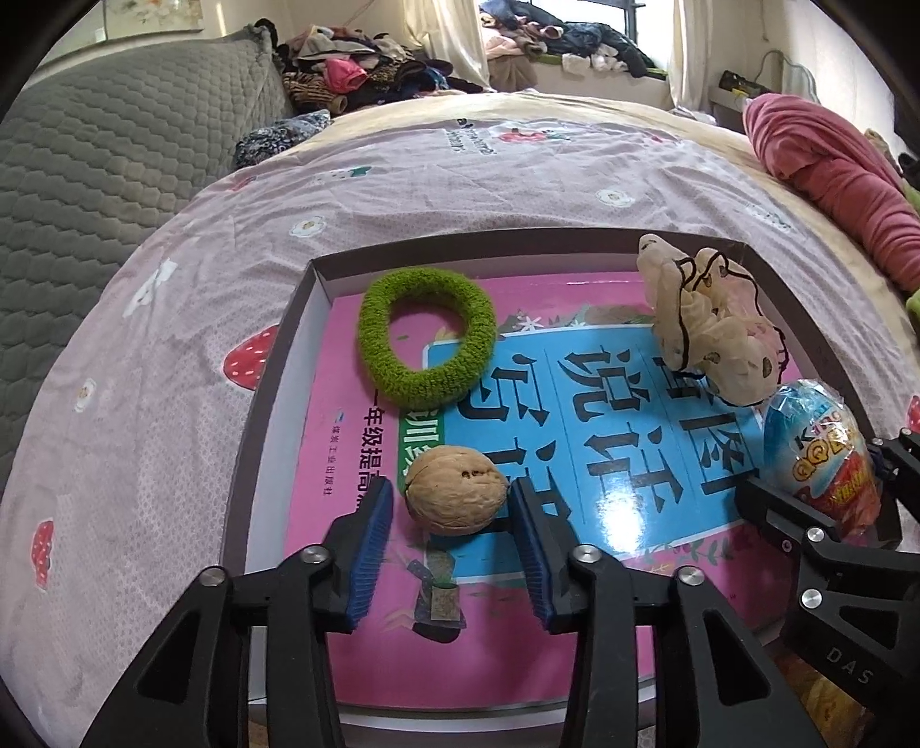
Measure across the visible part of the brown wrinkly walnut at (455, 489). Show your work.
True size: about 3.0 cm
Endpoints: (452, 535), (459, 446)
Apparent size = sqrt((459 - 452)^2 + (535 - 446)^2) = 89 px
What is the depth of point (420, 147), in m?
0.397
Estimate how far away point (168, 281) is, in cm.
27.6
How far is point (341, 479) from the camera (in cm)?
14.2
